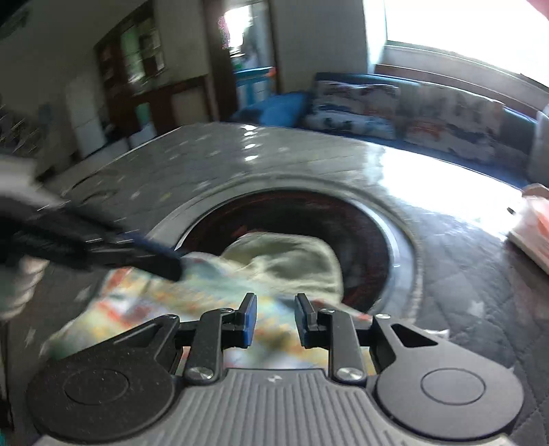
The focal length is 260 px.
### Let me know the depth of the cloth at <285, 264>. Measure in inches.
8.7

### Let me know the depth of point <253, 80>. Measure in inches.
117.3

### Let me know the depth of point <130, 244>. Measure in inches.
5.3

### Let me know the depth of point <119, 72>. Measure in inches.
121.0

### Let me know the depth of point <377, 209>. Measure in inches.
11.5

